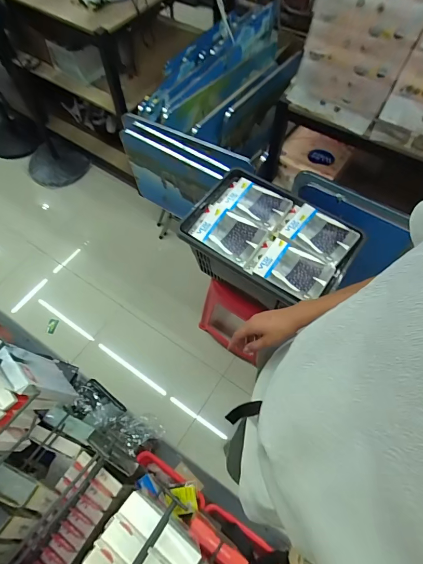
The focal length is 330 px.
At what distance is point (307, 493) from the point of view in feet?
1.100

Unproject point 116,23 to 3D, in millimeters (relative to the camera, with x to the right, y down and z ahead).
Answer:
(-361, -984, 1247)

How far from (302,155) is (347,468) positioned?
4.016 feet

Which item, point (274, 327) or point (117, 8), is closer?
point (274, 327)

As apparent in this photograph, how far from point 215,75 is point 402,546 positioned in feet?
5.697

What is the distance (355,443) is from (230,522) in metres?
0.983

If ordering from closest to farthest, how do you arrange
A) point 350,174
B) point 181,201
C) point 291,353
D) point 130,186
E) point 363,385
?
point 363,385, point 291,353, point 350,174, point 181,201, point 130,186

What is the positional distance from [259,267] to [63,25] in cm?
131.7

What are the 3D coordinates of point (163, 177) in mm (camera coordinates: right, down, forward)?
(-206, -447, 1406)

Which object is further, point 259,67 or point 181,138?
point 259,67

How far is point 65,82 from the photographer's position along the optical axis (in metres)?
1.737

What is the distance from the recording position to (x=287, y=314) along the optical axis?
59.7cm

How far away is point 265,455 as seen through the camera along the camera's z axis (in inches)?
17.27

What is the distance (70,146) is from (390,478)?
2.471m

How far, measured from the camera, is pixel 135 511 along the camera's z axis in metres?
0.498

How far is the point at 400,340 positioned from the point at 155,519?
44.3cm

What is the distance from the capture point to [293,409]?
1.406 feet

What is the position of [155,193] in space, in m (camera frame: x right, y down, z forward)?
(-0.269, -0.425, 1.579)

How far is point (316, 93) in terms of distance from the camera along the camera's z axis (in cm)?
92.2

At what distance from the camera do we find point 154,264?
6.216 ft

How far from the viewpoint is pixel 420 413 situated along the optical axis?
0.244 metres

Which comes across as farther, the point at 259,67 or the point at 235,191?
the point at 259,67

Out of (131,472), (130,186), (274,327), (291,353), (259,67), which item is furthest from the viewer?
(130,186)
